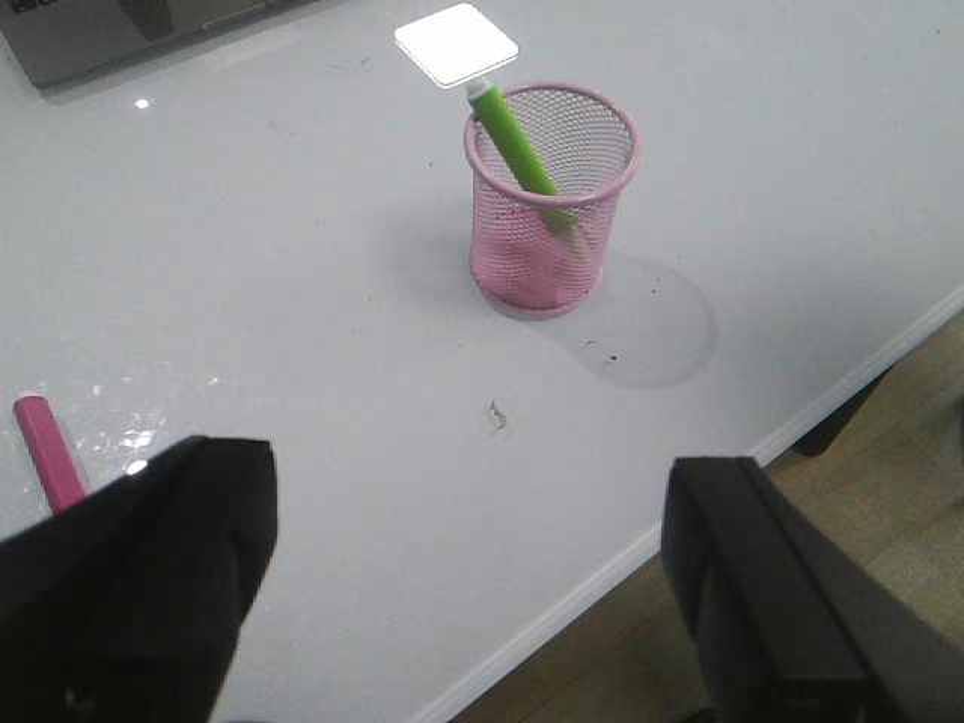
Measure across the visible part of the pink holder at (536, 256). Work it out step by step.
Physical size: about 12.5 cm
Edge pixels: (550, 85), (559, 312)
Apparent size = sqrt((559 - 550)^2 + (312 - 85)^2) = 227 px
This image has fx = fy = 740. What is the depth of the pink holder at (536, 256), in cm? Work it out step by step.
Depth = focal length * physical size / apparent size = 740 * 12.5 / 227 = 40.7 cm
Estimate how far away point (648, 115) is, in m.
0.532
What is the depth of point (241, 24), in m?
0.575
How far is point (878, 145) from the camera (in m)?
0.520
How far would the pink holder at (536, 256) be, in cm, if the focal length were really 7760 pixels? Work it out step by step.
Depth = focal length * physical size / apparent size = 7760 * 12.5 / 227 = 427.3 cm
